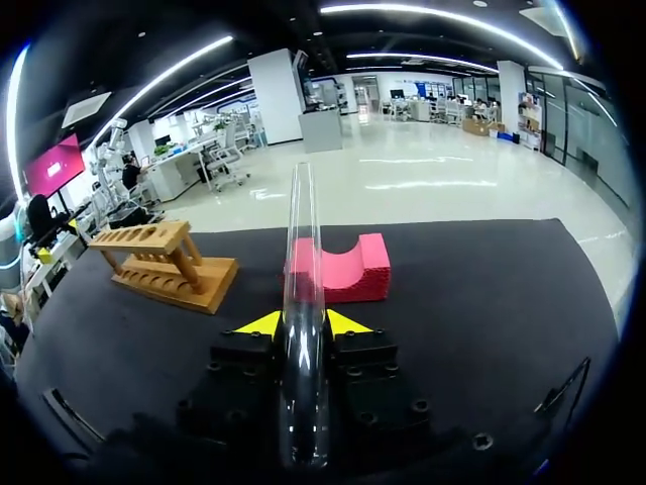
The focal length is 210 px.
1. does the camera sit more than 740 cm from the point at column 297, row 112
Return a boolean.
False
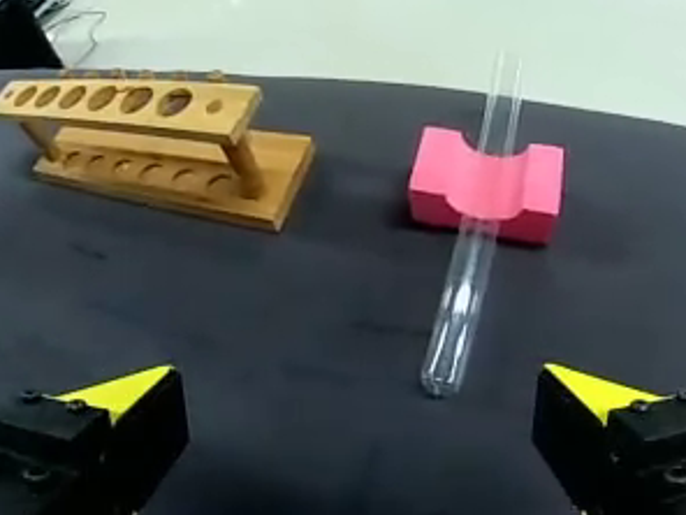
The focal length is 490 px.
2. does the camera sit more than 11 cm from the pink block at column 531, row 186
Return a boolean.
True
